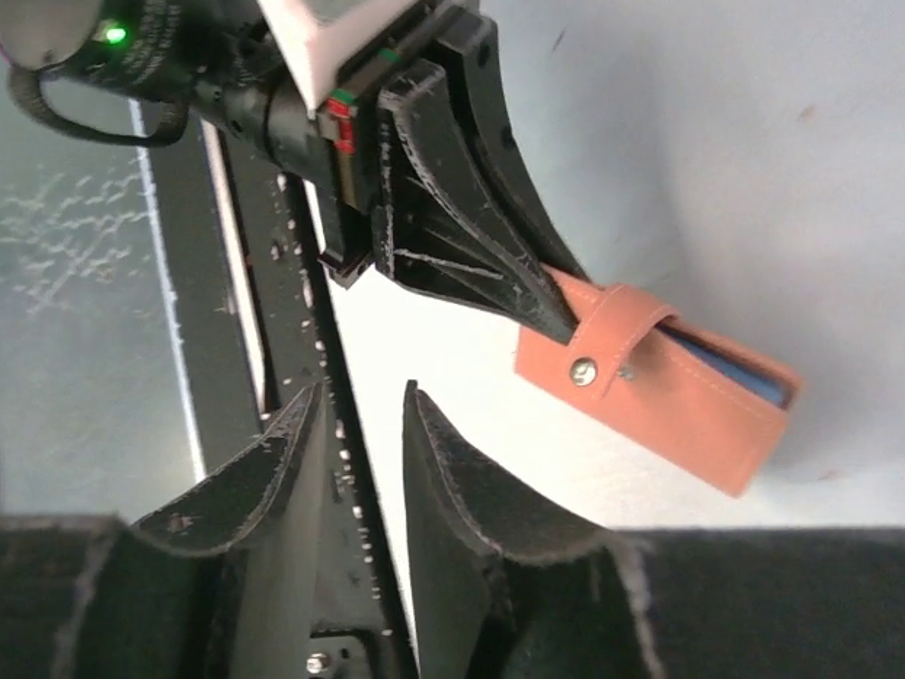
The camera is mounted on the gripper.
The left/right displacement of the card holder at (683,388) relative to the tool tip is 106 mm right.
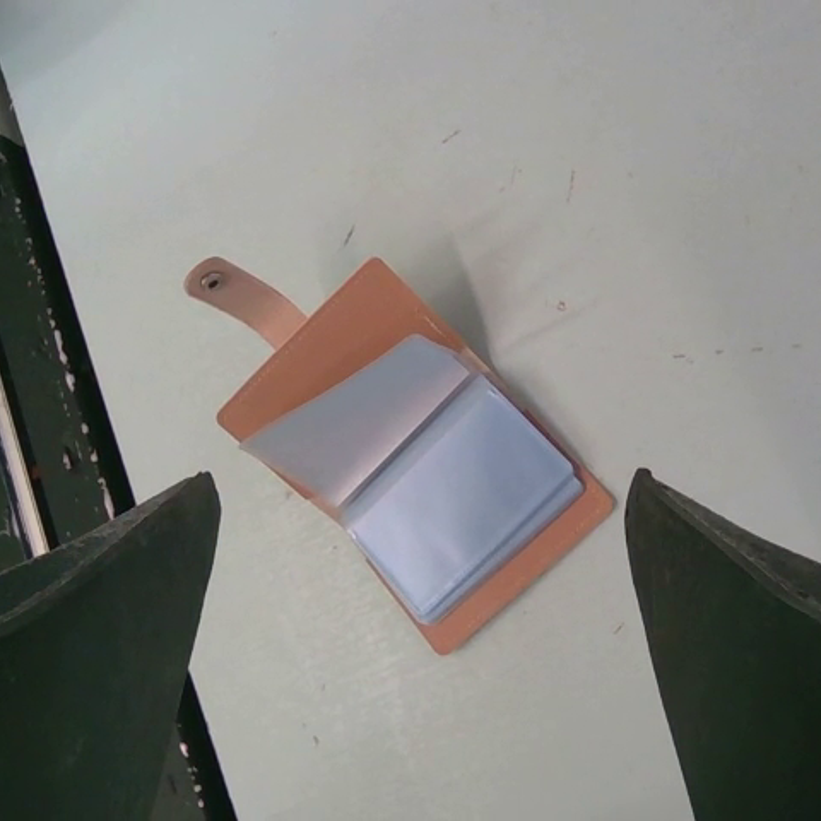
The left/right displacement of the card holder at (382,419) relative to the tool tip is 19 mm left.
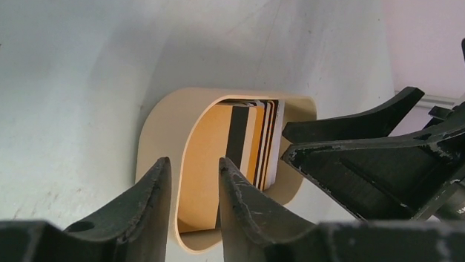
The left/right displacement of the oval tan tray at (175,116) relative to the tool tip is 11 mm left.
